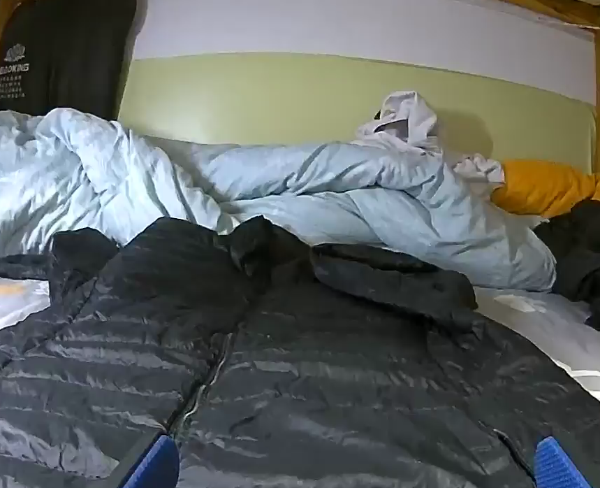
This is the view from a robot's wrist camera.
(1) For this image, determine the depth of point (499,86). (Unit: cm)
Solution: 112.5 centimetres
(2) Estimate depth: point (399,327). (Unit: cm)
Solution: 43.3 centimetres
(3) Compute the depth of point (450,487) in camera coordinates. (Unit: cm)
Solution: 16.0 centimetres
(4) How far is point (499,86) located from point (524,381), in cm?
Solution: 110.9 centimetres
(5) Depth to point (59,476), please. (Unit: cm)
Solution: 15.8 centimetres
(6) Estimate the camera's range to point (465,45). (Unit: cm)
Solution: 111.6 centimetres
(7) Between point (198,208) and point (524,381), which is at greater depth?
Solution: point (198,208)
